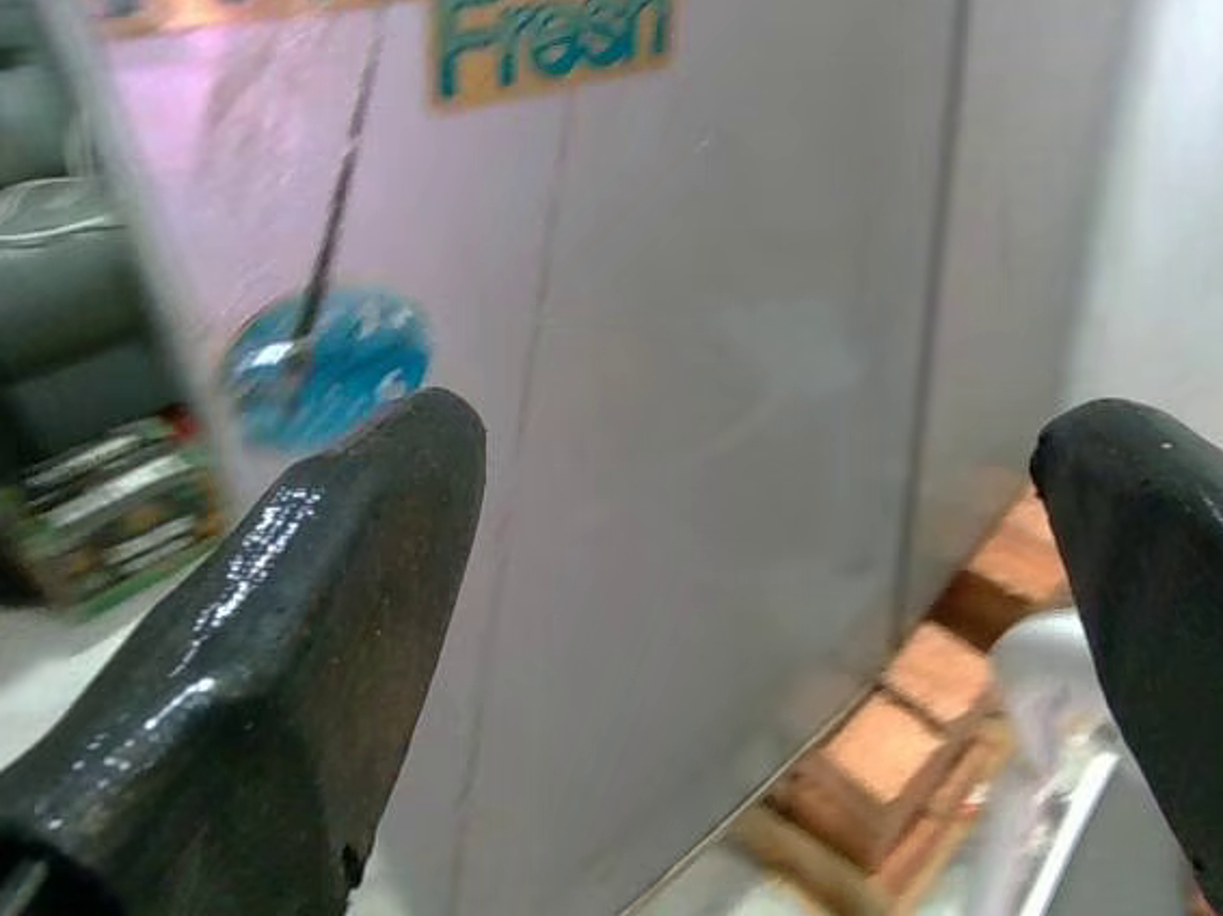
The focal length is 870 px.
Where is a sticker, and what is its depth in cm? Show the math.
Position in the image: (299, 396)
Edge pixels: (235, 398), (425, 329)
Size in the image = sqrt((425 - 235)^2 + (398 - 329)^2) = 202 px
Physical size: about 7.6 cm
Distance from the camera = focal length * physical size / size in the image = 870 * 7.6 / 202 = 32.7 cm
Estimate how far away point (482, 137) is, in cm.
34.6
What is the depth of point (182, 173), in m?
0.29
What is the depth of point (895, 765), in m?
0.78
